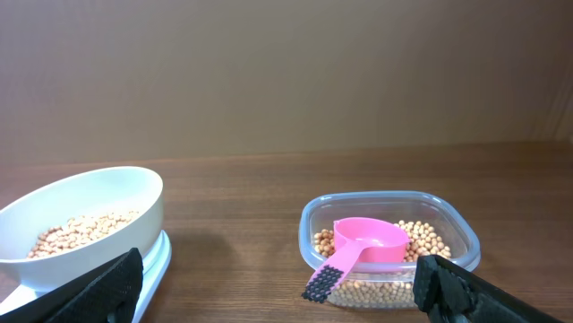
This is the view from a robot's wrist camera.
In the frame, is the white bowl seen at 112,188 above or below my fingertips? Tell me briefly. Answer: The white bowl seen at 112,188 appears above the fingertips in the frame.
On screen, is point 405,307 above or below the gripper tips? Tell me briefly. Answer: Point 405,307 appears below the gripper tips in the picture.
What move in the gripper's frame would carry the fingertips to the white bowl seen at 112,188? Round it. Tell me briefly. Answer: Move the gripper 23cm left, 12cm down and 25cm forward.
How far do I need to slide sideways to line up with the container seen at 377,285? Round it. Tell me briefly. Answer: Should be 8cm right.
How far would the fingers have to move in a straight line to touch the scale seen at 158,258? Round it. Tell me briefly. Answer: Looks like 28cm.
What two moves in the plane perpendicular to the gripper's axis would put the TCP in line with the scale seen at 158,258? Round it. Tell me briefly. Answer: It's 14cm left and 17cm down in the gripper's frame.
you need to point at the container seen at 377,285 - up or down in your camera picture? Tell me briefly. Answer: Nudge it down.
